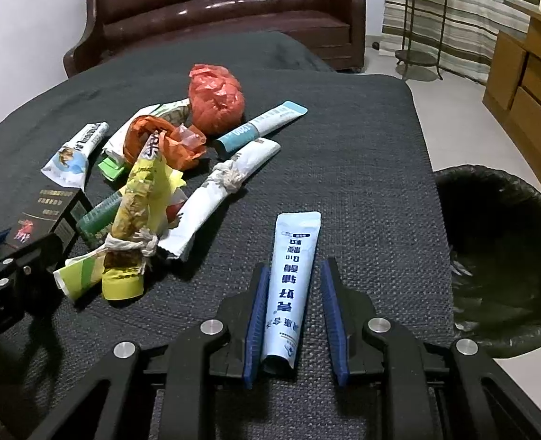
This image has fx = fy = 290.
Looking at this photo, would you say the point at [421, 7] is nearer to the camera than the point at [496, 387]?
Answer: no
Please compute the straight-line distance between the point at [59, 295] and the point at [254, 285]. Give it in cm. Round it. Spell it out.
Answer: thirteen centimetres
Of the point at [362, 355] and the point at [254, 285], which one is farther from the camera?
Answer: the point at [254, 285]
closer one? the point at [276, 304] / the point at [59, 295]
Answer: the point at [276, 304]
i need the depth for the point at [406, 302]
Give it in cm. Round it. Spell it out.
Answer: twelve centimetres
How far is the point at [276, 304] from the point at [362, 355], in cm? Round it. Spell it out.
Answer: five centimetres
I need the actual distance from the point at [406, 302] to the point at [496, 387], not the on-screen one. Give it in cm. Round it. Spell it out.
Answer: seven centimetres
